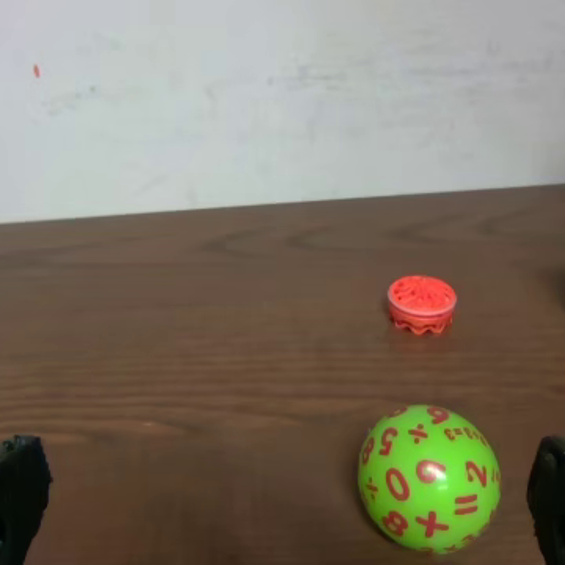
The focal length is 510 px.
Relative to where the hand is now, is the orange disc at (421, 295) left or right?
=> right
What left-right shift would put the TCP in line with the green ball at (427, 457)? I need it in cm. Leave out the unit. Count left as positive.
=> -6.3
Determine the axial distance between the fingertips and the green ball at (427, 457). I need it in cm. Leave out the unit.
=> 9.2
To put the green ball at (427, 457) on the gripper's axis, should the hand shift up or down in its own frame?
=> down
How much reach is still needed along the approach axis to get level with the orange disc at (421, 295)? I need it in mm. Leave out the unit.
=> 277
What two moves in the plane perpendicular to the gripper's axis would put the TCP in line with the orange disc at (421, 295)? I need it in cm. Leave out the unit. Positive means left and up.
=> -10.8, -10.8
